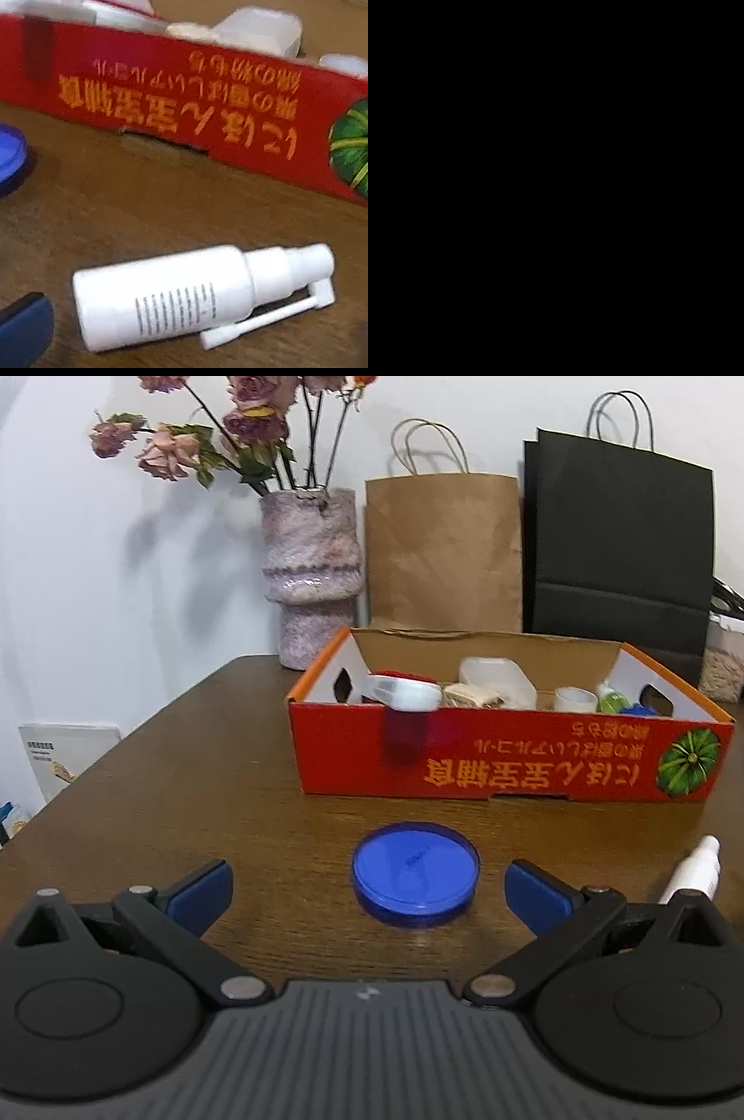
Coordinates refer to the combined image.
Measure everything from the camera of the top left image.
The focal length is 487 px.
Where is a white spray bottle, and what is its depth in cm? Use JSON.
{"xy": [191, 295], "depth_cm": 16.1}
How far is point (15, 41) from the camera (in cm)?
29.5
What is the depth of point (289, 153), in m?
0.257
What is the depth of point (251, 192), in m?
0.259
